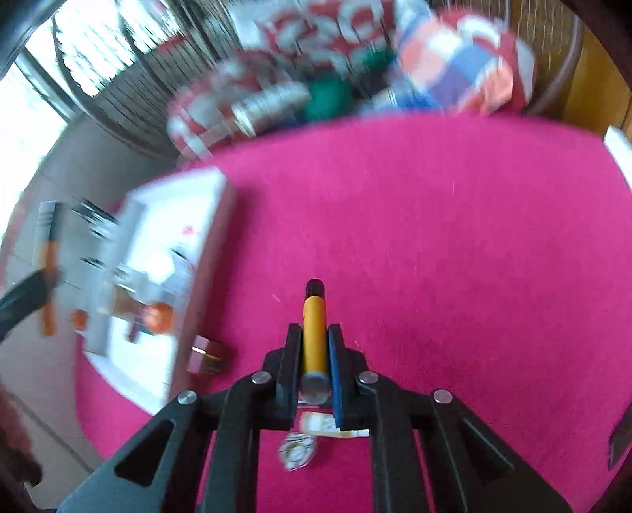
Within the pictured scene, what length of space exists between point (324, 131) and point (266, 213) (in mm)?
145

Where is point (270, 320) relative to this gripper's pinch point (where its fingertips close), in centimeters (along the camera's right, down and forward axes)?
(-4.1, 1.4, 9.3)

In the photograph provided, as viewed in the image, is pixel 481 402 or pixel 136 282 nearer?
pixel 481 402

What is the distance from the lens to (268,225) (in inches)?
10.40

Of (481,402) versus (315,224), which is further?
(315,224)

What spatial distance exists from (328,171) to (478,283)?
200 mm

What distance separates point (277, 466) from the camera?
16.7cm

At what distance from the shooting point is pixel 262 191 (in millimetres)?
288

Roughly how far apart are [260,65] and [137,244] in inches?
19.45

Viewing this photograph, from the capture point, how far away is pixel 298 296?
8.74 inches

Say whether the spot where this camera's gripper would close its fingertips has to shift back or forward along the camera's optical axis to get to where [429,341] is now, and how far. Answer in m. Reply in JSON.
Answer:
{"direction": "forward", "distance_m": 0.042}

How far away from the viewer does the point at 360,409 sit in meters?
0.07

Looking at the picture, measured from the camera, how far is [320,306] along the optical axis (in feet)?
0.41

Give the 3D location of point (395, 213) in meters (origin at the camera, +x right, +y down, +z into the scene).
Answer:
(0.078, -0.051, 0.221)

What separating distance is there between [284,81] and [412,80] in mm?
288

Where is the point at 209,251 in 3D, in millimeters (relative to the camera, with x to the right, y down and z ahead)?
(-123, -17, 269)

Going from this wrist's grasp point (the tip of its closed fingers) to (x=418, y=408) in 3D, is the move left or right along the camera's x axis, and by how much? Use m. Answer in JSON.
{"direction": "right", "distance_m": 0.033}

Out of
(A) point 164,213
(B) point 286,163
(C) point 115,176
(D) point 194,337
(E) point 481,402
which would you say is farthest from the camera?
(C) point 115,176

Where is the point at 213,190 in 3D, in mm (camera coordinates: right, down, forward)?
(-145, -110, 319)

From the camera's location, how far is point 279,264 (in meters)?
0.24

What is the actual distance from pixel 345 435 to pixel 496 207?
0.24 meters

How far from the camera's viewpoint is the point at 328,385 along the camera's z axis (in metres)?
0.09

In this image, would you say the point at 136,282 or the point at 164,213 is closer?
the point at 136,282

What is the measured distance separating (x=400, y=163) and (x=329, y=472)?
1.033 ft

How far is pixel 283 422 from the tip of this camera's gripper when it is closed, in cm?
6.7

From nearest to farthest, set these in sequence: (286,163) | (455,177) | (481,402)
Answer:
(481,402) → (455,177) → (286,163)

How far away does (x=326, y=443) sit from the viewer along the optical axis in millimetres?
165
